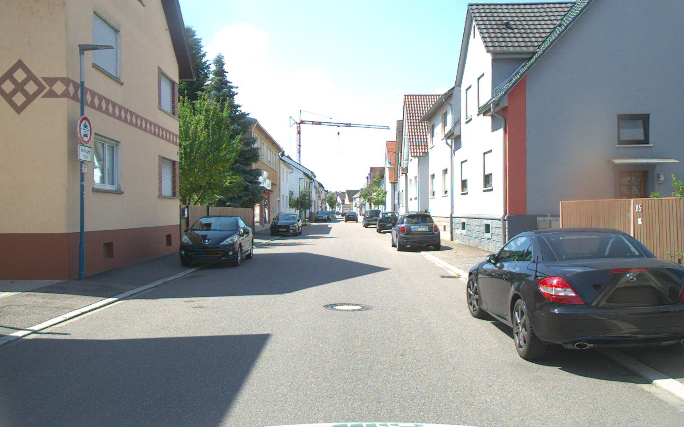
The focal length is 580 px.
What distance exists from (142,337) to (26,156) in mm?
7048

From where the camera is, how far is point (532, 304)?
19.1ft

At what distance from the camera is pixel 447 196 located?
29.4m

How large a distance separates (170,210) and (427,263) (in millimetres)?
9330

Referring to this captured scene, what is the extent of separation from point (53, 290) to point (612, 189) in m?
16.2

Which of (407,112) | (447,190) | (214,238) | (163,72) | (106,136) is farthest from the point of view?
(407,112)

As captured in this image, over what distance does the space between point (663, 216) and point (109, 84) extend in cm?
1280

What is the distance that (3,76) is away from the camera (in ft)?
39.7

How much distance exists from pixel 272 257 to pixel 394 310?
1094cm

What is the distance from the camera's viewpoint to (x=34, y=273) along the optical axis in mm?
12221

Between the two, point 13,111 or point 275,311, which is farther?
point 13,111

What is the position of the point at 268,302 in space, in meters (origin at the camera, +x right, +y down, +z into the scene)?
(-1.31, 1.47, 9.54)

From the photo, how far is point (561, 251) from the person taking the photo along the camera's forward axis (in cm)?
562

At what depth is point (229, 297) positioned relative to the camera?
1051cm

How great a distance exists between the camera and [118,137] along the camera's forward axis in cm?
1525

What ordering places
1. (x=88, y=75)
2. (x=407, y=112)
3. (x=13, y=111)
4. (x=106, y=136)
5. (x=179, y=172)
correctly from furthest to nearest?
(x=407, y=112) > (x=179, y=172) > (x=106, y=136) > (x=88, y=75) > (x=13, y=111)

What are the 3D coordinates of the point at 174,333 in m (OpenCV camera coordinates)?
(-2.20, 1.50, 7.33)

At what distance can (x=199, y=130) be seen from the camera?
25.9m

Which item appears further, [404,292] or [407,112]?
[407,112]

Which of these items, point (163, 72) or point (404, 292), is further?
point (163, 72)

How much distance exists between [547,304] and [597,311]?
0.60m

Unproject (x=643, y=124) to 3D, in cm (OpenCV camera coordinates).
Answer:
(959, -264, 1863)

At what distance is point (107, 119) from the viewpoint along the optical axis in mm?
14411
